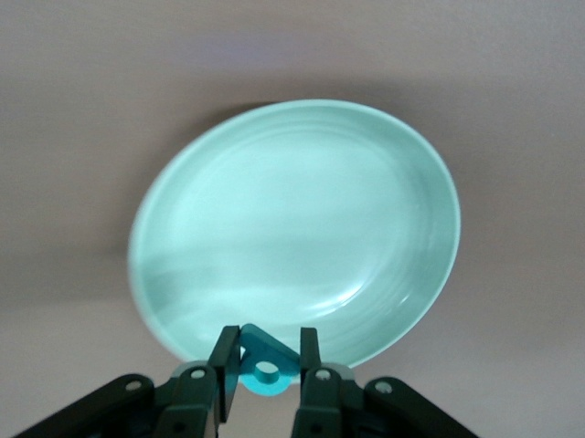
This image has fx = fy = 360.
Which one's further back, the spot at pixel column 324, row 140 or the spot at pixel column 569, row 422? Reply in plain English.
the spot at pixel column 569, row 422
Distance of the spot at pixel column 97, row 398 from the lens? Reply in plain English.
104 mm from the camera.
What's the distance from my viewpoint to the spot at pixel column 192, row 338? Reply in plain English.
The spot at pixel column 192, row 338 sits about 234 mm away.
